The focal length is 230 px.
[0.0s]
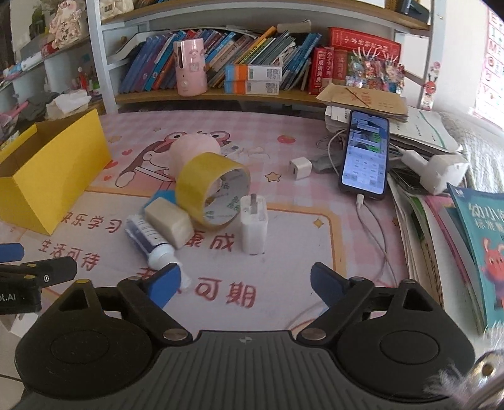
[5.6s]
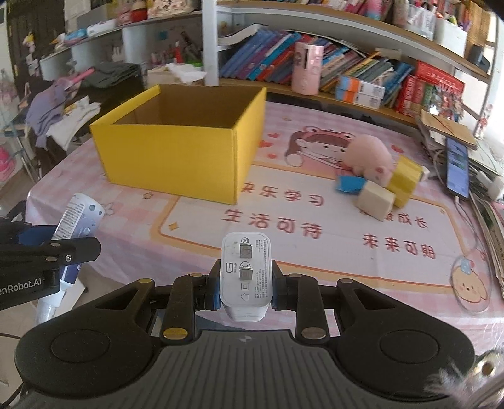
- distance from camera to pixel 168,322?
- 6.1 cm
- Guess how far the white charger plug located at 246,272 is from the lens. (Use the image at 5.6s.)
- 11.1 cm
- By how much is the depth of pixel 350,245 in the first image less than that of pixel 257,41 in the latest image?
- 36.1 cm
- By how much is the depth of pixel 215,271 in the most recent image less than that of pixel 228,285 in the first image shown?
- 12.5 cm
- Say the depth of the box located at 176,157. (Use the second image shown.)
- 30.2 cm
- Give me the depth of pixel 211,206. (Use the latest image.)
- 34.1 cm
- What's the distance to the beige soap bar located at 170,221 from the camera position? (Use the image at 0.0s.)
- 25.1 cm
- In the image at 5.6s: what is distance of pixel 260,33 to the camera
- 61.0 cm
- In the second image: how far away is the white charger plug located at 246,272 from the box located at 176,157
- 23.4 cm
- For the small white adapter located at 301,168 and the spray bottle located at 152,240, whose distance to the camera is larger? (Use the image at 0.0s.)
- The small white adapter
